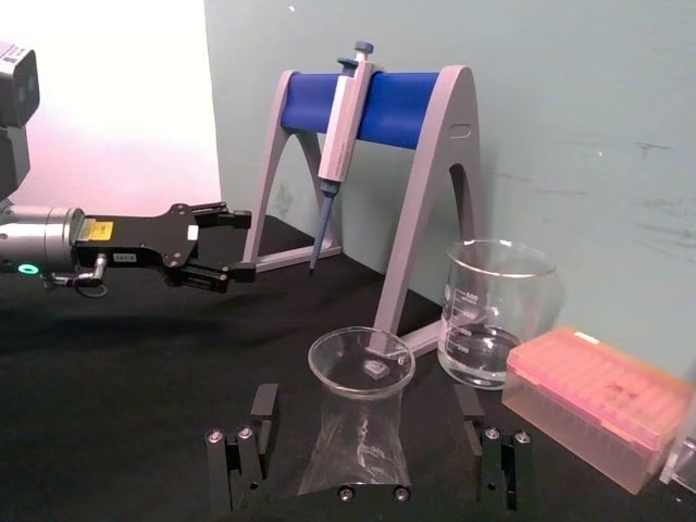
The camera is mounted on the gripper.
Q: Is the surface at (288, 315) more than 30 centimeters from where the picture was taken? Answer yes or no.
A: yes
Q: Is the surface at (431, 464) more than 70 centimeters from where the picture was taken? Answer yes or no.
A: no
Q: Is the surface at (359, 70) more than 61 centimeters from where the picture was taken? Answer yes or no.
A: no
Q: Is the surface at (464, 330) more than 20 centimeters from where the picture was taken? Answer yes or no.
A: yes
